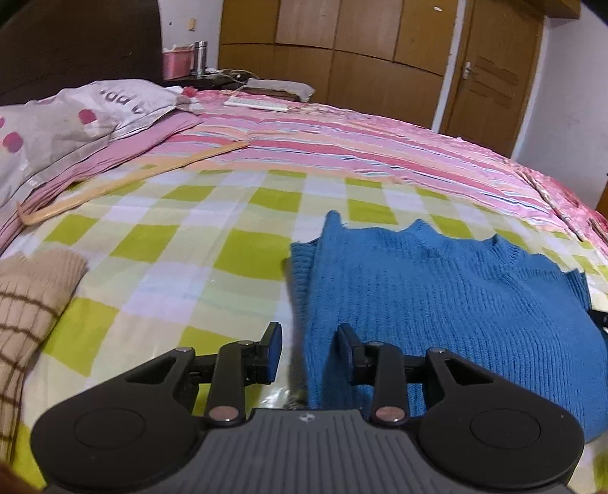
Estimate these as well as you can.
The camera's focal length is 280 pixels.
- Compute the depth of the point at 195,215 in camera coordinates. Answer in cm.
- About 27.1 cm from the camera.
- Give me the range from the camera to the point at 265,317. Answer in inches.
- Roughly 7.3 in.
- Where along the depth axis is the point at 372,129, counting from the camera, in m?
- Estimated at 0.700 m.
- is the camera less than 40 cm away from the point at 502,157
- No
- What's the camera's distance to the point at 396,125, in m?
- Somewhere near 0.842 m.
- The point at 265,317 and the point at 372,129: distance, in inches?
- Straight line: 27.0 in.
